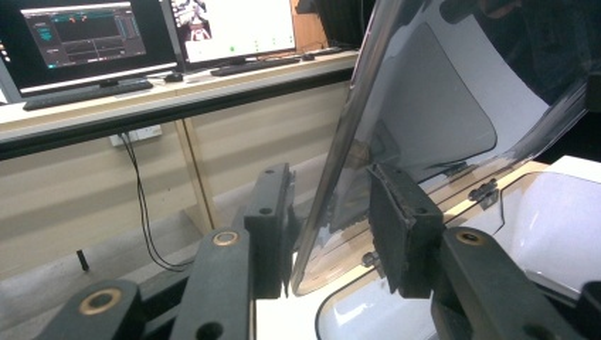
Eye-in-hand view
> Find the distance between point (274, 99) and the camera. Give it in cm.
140.6 centimetres
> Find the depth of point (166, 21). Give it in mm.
1339 millimetres
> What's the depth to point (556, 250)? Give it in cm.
25.3 centimetres
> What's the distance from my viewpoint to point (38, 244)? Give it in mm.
1043 millimetres
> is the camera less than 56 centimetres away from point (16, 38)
nope
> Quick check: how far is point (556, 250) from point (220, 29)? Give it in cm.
152.1 centimetres
